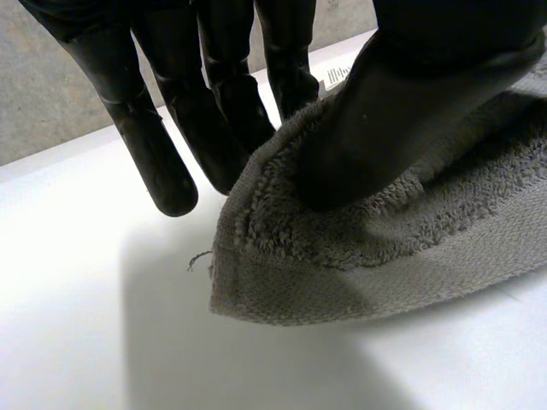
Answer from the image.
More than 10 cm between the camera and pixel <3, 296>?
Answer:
yes
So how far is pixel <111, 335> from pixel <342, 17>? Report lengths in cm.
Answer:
68.8 cm
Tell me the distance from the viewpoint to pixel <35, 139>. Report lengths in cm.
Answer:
52.0 cm
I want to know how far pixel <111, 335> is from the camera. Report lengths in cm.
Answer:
19.2 cm
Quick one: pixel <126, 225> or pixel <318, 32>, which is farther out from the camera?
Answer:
pixel <318, 32>
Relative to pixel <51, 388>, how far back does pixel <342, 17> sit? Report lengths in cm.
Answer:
48.6 cm
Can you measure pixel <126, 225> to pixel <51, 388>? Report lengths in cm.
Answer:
12.8 cm
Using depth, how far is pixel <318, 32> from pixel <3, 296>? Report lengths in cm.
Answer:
64.3 cm
